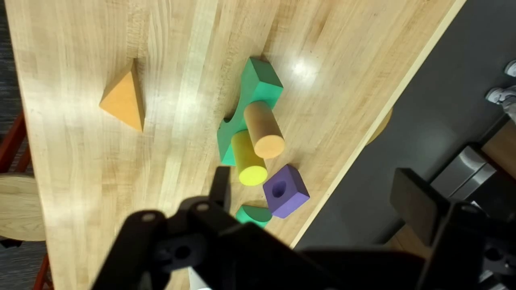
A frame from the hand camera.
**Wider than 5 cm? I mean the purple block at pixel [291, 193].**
Yep

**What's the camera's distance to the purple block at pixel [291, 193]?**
Depth: 55.9 cm.

